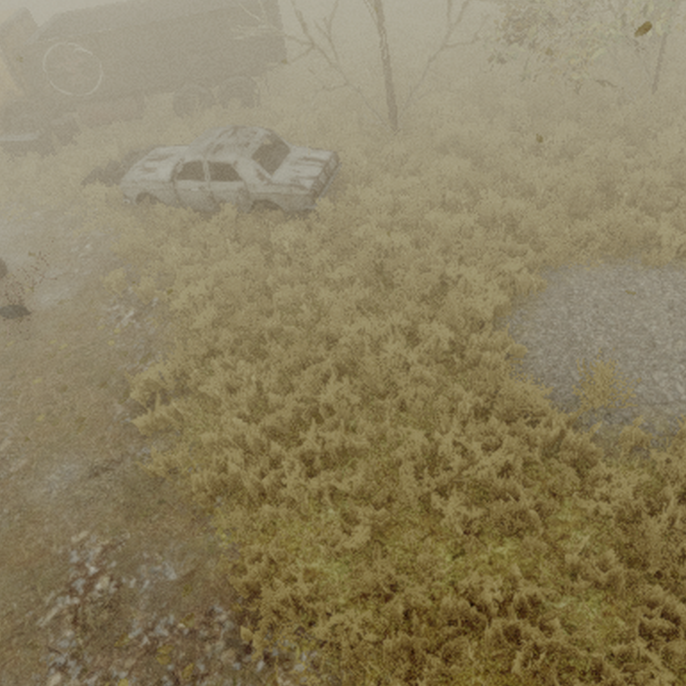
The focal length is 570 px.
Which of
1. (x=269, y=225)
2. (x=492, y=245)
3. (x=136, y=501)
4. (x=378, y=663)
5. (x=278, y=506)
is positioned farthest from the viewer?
(x=269, y=225)

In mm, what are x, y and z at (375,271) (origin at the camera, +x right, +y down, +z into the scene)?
(535, -1158, 9224)

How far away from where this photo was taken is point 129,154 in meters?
13.5

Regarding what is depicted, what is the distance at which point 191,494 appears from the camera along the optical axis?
696 cm

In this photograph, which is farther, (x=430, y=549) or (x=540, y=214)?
(x=540, y=214)

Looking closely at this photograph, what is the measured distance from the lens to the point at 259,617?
578 cm

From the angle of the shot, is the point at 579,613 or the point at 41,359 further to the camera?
the point at 41,359

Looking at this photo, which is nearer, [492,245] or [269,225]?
[492,245]

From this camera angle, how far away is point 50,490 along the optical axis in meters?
7.34

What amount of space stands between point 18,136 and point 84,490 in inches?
440

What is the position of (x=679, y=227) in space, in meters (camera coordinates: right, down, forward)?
(5.49, -1.89, 9.06)

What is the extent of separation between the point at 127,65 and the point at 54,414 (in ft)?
32.1

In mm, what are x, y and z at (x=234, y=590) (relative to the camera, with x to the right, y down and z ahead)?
(-1123, 2583, 6025)

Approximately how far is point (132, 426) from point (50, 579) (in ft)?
6.89

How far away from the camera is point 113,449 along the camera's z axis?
7662mm

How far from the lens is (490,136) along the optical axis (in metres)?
11.3

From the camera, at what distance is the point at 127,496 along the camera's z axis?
710 centimetres

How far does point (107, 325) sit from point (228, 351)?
102 inches

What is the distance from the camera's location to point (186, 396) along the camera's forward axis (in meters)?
8.16

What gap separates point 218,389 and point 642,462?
213 inches

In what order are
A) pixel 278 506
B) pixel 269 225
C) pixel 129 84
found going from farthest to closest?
pixel 129 84
pixel 269 225
pixel 278 506

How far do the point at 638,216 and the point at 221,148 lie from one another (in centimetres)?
751

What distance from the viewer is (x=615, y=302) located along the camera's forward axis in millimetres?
8186
